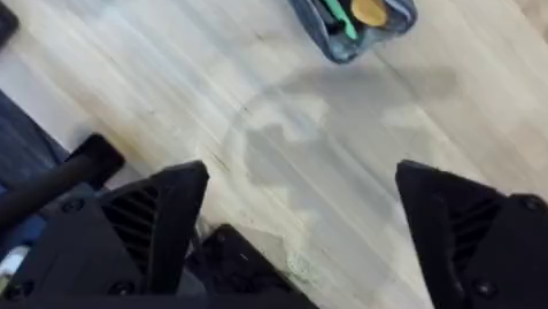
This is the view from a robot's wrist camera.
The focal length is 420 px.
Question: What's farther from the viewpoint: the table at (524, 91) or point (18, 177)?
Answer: Point (18, 177).

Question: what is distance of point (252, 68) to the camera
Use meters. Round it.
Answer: 0.44m.

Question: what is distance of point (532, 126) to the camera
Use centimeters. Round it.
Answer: 43cm.

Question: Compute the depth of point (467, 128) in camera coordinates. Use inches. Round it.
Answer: 17in.

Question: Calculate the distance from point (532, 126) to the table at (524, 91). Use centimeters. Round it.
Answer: 4cm.

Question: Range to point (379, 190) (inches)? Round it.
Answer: 18in.

